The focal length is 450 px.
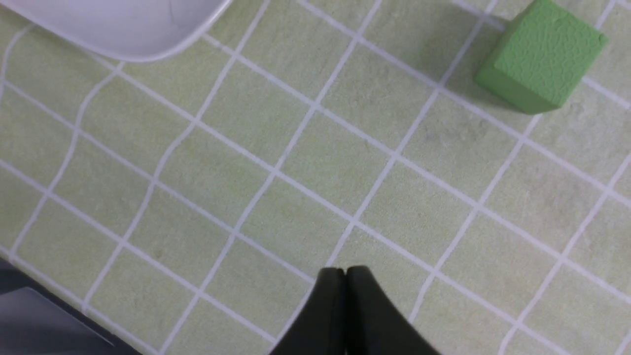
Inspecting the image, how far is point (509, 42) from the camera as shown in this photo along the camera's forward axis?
0.612ft

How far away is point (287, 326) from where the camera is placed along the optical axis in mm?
232

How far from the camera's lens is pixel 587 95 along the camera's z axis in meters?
0.218

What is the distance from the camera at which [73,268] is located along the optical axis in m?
0.238

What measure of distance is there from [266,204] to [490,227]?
113 mm

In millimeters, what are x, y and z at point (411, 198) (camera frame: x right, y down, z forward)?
(43, 7, 225)

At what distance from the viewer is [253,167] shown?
0.752ft

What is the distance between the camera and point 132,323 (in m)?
0.237

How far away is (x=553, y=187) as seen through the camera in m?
0.221

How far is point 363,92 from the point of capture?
8.84 inches

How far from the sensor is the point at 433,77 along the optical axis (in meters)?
0.222

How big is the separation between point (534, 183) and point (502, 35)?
0.074 m

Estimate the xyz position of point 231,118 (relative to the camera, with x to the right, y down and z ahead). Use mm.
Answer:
(-48, -35, 229)

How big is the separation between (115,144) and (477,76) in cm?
18.5

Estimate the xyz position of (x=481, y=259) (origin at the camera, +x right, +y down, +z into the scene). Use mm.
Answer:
(78, 37, 224)

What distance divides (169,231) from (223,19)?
0.367 feet

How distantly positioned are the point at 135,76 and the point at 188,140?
4.3 cm

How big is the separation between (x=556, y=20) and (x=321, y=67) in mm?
106
